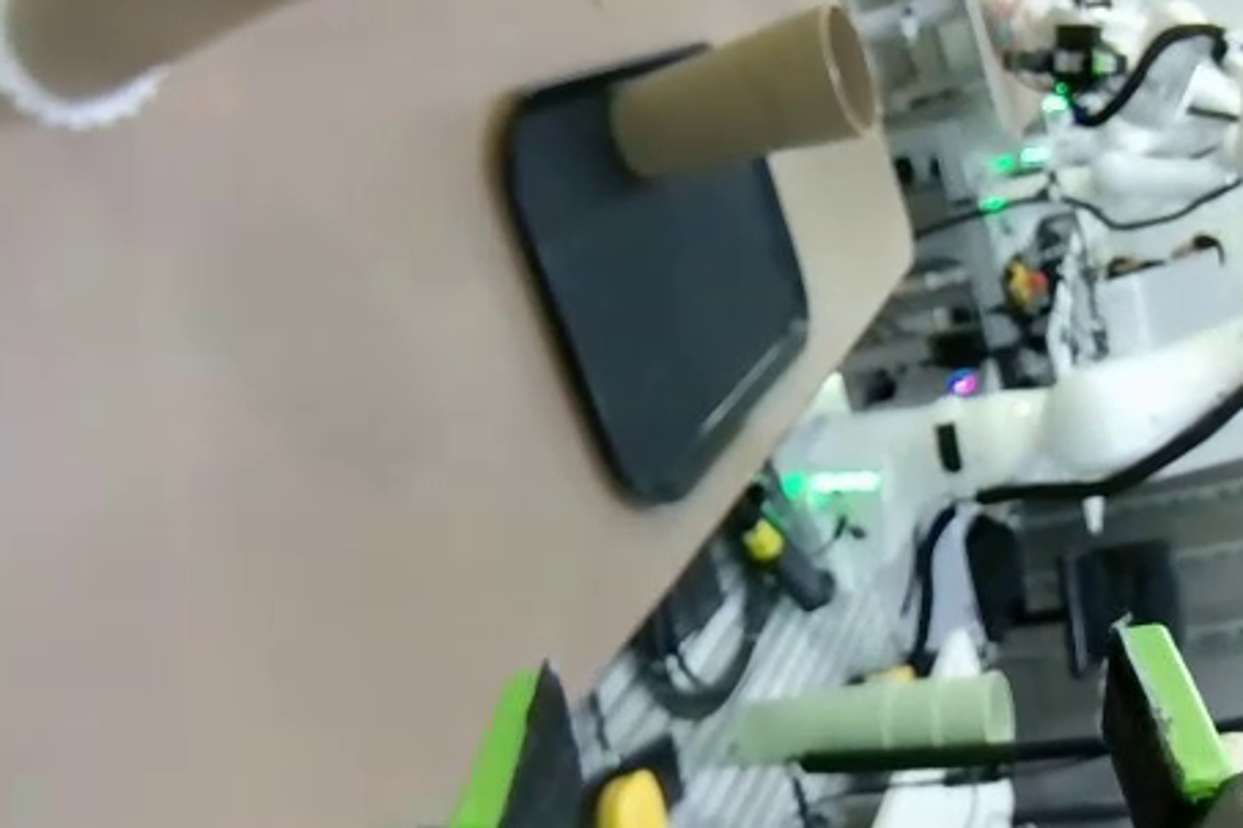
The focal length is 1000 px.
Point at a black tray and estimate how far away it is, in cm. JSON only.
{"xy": [668, 278], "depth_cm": 65.7}
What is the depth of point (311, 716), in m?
0.34
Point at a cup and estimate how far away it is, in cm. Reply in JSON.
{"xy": [791, 86], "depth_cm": 56.6}
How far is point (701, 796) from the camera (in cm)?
81.7
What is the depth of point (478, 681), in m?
0.43
